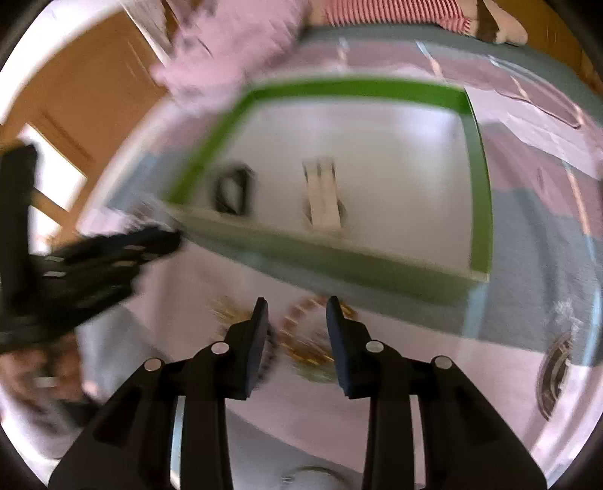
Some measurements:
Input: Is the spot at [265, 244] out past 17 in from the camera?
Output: No.
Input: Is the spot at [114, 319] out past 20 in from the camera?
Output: No.
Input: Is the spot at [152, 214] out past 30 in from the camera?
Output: No.
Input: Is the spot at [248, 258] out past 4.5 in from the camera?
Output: Yes.
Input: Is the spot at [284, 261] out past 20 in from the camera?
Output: No.
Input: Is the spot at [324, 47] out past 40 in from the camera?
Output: No.
